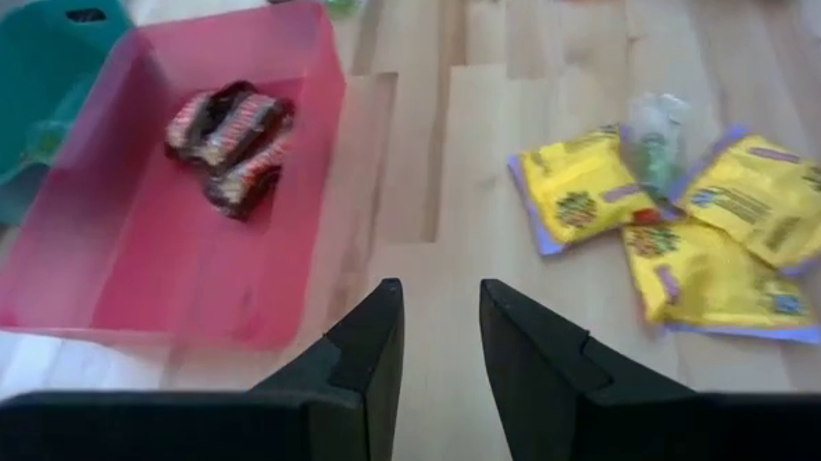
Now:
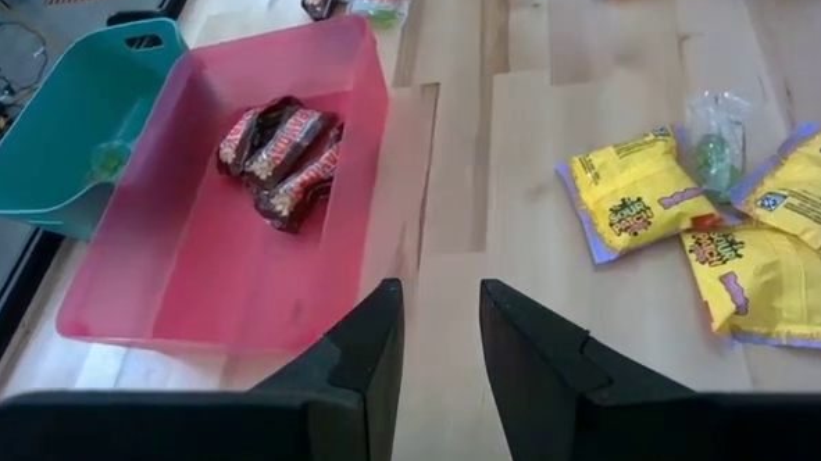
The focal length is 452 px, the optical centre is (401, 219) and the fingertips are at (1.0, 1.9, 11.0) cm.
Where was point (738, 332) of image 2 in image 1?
[670, 320]
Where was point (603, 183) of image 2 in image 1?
[552, 177]
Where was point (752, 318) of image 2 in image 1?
[682, 308]
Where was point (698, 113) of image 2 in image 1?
[639, 112]
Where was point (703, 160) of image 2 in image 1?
[644, 157]
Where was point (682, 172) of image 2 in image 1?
[625, 168]
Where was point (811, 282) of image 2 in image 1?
[735, 274]
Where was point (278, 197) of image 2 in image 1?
[228, 184]
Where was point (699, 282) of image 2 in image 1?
[636, 273]
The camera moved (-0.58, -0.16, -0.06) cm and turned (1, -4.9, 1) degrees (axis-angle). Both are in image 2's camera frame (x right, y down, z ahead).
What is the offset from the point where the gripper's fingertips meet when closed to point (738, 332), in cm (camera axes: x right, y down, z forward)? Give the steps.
Match in image 1: (670, 320)
Lens distortion: small
With the camera's turn undone = (670, 320) rotated by (-1, 4.9, -1) degrees = (729, 329)
Parallax in x = 729 - 738 = -9 px, too small to triangulate
Depth ≈ 22.2 cm
Right of the camera ≈ 16.8 cm
Down from the camera ≈ 5.6 cm
Offset = (right, down, depth) - fingertips = (16.8, 5.6, 22.2) - (1.0, 1.9, 11.0) = (15.8, 3.7, 11.2) cm
Between the fingers? no
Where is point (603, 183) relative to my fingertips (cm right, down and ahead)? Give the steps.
Match in image 1: (552, 177)
Lens distortion: small
With the camera's turn undone = (552, 177) rotated by (-1, 4.9, -1) degrees = (595, 181)
Parallax in x = 595 - 603 = -8 px, too small to triangulate
Depth ≈ 27.3 cm
Right of the camera = (x - centre x) * depth / focal length = (603 - 401) * 27.3 / 452 = 12.2 cm
Down from the camera = (y - centre y) * depth / focal length = (183 - 219) * 27.3 / 452 = -2.2 cm
Offset = (right, down, depth) - fingertips = (12.2, -2.2, 27.3) - (1.0, 1.9, 11.0) = (11.2, -4.1, 16.3) cm
Between the fingers? no
